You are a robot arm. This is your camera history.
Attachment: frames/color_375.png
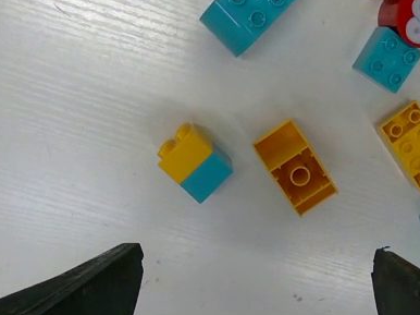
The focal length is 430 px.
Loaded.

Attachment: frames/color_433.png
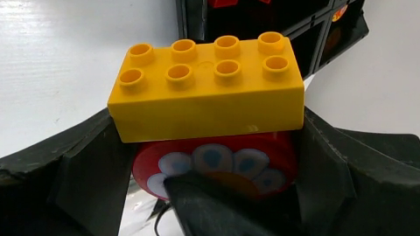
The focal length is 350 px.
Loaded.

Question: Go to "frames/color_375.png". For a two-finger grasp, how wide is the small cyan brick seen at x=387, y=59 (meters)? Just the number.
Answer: 0.034

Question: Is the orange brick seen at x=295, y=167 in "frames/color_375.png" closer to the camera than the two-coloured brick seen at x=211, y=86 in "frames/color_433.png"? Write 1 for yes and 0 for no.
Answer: 0

